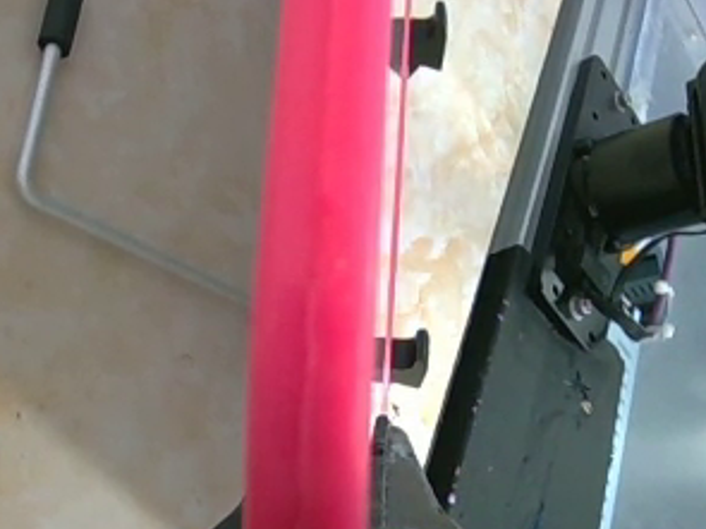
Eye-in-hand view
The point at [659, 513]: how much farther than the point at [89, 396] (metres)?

0.266 metres

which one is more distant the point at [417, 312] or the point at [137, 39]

the point at [417, 312]

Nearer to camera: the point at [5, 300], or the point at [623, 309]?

the point at [5, 300]

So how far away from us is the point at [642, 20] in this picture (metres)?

0.704 metres

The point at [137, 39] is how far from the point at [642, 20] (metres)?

0.486 metres

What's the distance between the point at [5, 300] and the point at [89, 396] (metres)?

0.037 metres

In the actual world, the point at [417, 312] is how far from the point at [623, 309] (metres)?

0.185 metres

